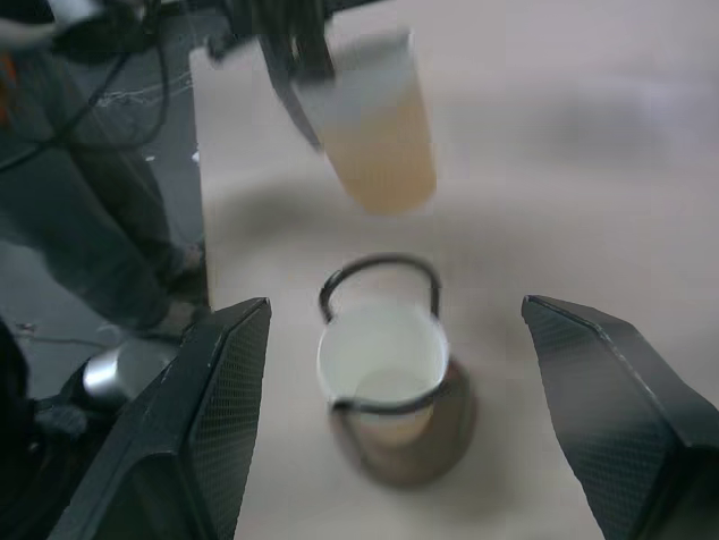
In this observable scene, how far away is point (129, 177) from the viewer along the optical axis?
3.037 ft

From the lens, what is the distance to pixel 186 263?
1203 millimetres

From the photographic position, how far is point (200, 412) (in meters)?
0.063

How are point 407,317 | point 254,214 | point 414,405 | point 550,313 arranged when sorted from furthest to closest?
point 254,214 > point 407,317 > point 414,405 > point 550,313

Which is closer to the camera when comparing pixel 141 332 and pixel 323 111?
pixel 323 111

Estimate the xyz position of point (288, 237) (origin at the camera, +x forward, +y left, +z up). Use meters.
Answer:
(0.412, 0.065, 0.030)

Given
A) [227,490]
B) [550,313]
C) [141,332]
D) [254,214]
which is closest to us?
[227,490]

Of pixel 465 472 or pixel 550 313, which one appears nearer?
pixel 550 313

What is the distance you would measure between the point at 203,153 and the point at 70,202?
1.473ft

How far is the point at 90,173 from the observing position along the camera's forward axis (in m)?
0.845

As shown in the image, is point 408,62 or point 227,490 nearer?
point 227,490

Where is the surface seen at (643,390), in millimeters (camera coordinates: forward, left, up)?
(64, -41, -17)

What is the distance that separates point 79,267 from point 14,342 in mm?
616

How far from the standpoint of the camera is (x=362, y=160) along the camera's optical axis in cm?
24.8

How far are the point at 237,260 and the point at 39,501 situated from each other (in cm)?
23.9

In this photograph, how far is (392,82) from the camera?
0.222 m

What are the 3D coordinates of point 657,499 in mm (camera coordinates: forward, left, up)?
(62, -41, -32)

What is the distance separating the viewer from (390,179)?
0.260 m

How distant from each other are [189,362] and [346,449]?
249 millimetres

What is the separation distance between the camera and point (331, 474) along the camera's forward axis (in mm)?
289

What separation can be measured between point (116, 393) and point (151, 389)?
44.8 centimetres

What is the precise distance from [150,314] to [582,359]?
1145 millimetres

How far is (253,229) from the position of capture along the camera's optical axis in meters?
0.425
